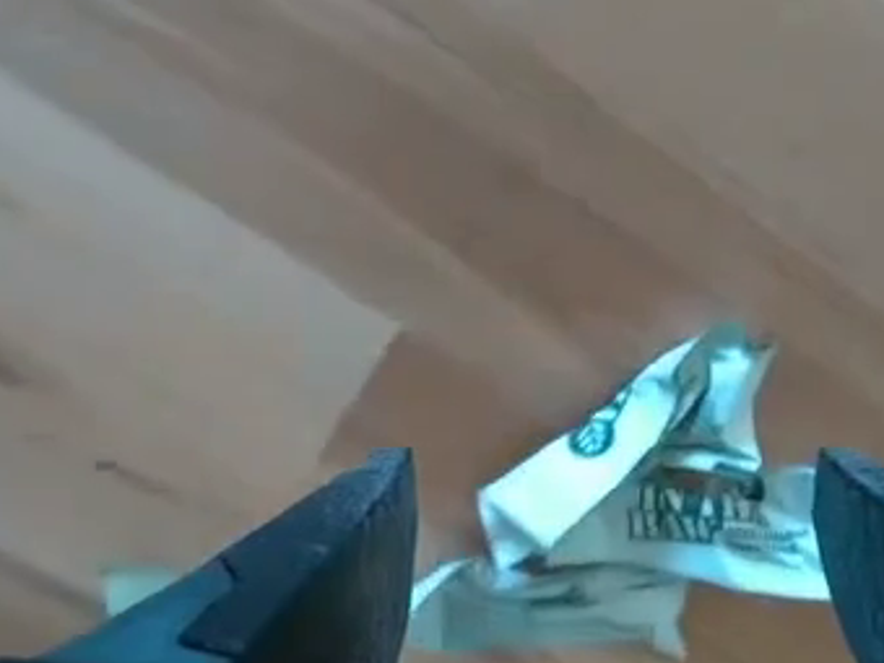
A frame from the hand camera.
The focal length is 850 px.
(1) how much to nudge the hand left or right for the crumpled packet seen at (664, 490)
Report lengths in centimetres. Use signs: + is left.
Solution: -1.0
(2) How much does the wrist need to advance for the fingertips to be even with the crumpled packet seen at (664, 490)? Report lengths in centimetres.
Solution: 3.5
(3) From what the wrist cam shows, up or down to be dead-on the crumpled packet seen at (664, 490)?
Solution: down
